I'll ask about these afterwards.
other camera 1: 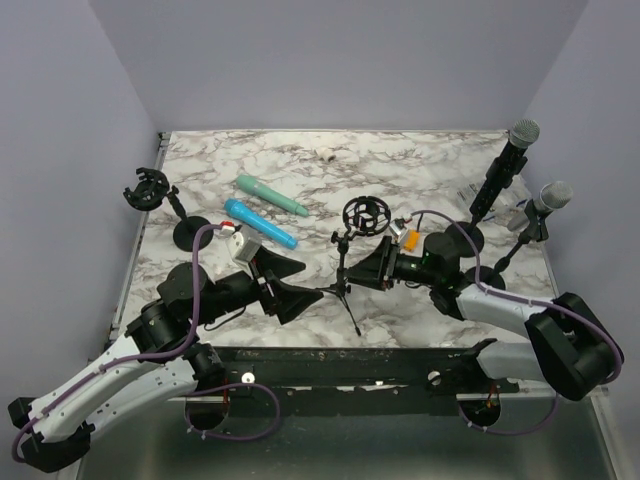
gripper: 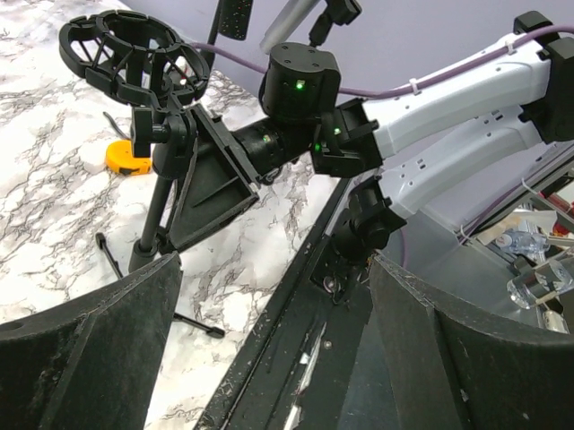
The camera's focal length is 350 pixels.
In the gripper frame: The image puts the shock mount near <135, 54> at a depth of 21.8 cm.
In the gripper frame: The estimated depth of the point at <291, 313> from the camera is 50.0 cm.
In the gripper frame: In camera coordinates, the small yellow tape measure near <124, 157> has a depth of 50.9 cm.
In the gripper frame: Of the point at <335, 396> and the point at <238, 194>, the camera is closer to the point at <238, 194>.
